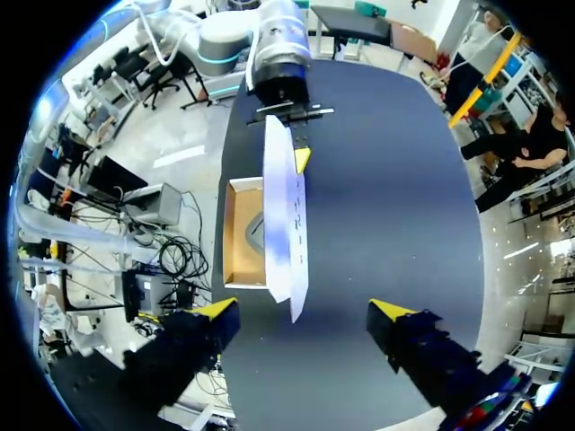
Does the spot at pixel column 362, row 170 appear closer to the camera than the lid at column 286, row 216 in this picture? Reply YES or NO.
NO.
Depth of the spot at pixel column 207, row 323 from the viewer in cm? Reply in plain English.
I'd estimate 8 centimetres.
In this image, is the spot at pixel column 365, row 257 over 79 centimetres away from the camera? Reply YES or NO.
NO.
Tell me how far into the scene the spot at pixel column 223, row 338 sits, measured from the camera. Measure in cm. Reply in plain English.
9 centimetres or so.
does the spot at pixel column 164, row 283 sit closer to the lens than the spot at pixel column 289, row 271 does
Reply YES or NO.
NO.
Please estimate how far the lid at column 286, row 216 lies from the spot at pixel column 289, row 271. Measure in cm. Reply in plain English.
approx 5 centimetres
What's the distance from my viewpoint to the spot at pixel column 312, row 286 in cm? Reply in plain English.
34 centimetres from the camera.
